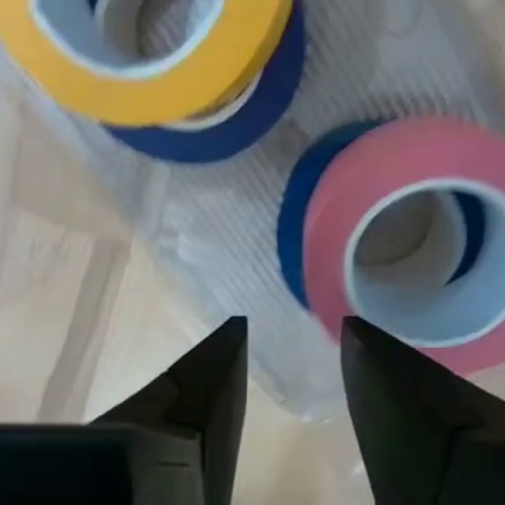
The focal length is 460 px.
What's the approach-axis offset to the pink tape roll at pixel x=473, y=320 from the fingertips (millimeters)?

About 9 mm, forward only.

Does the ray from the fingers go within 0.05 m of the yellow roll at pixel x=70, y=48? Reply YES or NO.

NO

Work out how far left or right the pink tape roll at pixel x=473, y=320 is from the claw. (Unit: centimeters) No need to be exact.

Approximately 5 cm to the right.

